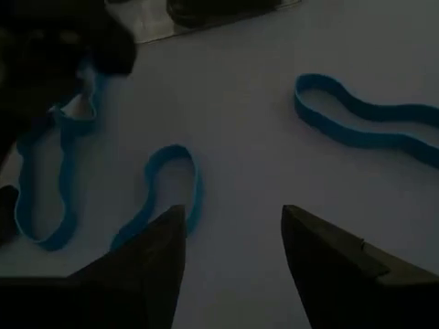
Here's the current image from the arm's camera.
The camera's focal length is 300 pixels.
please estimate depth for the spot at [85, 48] 18.7 cm.
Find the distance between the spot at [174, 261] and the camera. 8.1 cm.
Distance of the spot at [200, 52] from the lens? 33.4 cm.
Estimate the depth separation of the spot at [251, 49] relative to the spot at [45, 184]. 6.6 cm.
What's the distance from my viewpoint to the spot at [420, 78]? 24.2 cm.
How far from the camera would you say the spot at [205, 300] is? 16.9 cm.
